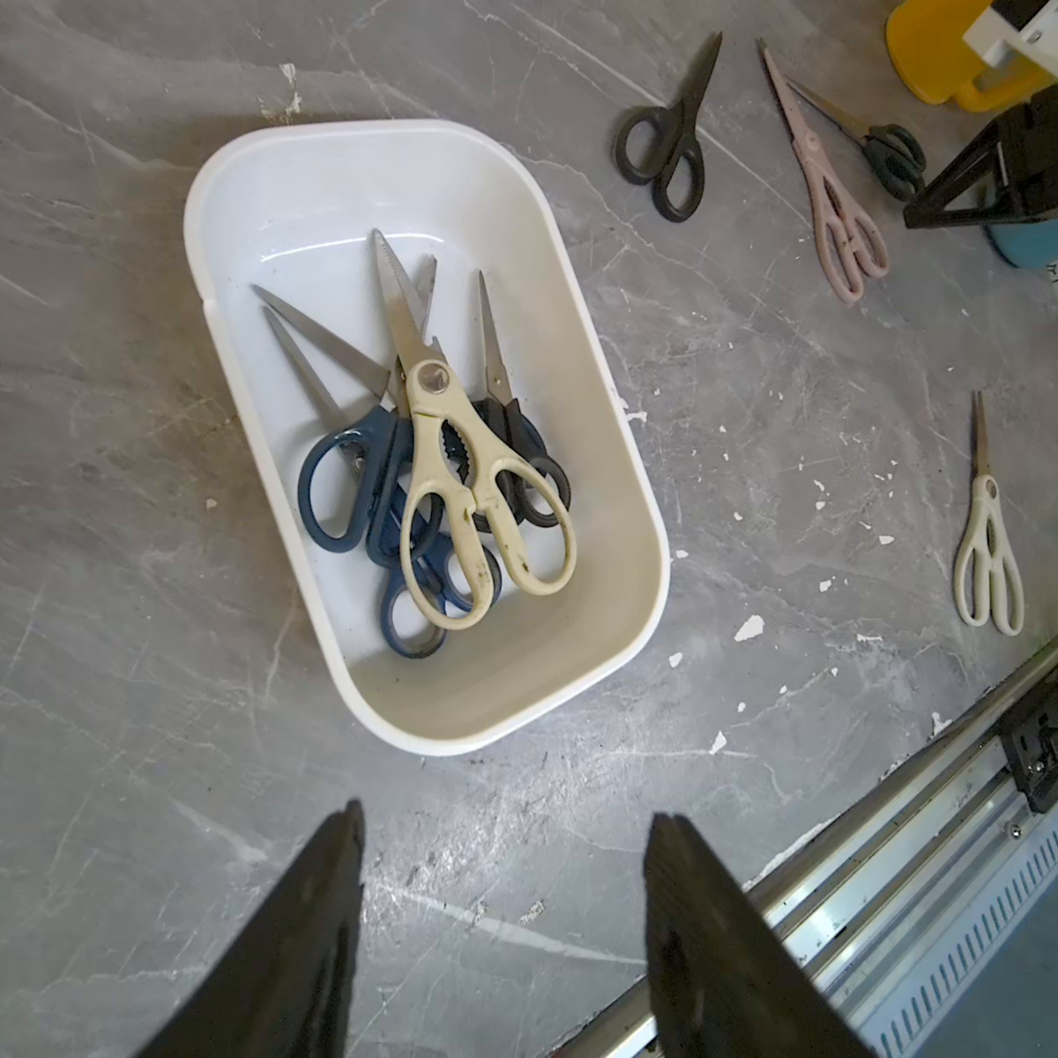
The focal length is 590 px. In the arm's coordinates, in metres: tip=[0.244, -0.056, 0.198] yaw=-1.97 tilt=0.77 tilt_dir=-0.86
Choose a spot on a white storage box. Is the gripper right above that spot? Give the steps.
White storage box: at (290, 200)
Spot straight below the gripper: (331, 716)
Offset right in the image ≈ -0.034 m
Offset up in the image ≈ 0.214 m
Image right, in the arm's axes = (cos(yaw), sin(yaw)) = (cos(-1.97), sin(-1.97)) = (-0.389, -0.921)
Image up, in the arm's axes = (-sin(yaw), cos(yaw)) = (0.921, -0.389)
Move = offset right × image right + offset up × image up = -0.034 × (-0.389, -0.921) + 0.214 × (0.921, -0.389) = (0.210, -0.052) m
Goal = tip + move = (0.244, -0.056) + (0.210, -0.052) = (0.454, -0.108) m
Distance to move = √(0.210² + (-0.052)²) = 0.216 m
Lined up (within 0.02 m)? 0.216 ≥ 0.02, so no
